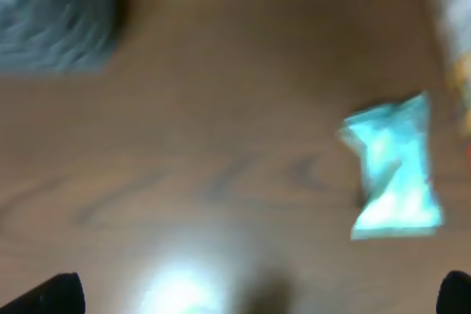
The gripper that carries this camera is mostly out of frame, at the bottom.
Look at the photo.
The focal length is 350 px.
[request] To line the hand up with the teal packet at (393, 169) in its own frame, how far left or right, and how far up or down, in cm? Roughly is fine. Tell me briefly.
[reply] Move the gripper 12 cm right and 6 cm down.
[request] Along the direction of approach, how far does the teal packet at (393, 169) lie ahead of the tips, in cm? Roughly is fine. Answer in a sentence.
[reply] The approach depth from the fingertips to the teal packet at (393, 169) is about 22 cm.
